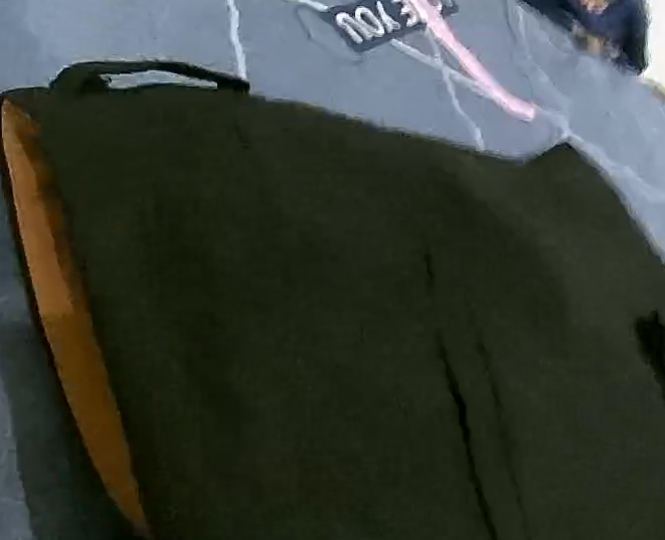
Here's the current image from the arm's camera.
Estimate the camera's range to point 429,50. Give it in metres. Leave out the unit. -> 0.317
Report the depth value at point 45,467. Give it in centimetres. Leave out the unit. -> 10.4
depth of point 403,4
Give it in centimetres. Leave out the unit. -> 32.8
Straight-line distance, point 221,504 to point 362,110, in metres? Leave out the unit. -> 0.183
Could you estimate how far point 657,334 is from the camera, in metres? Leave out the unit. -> 0.302
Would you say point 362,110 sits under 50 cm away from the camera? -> yes
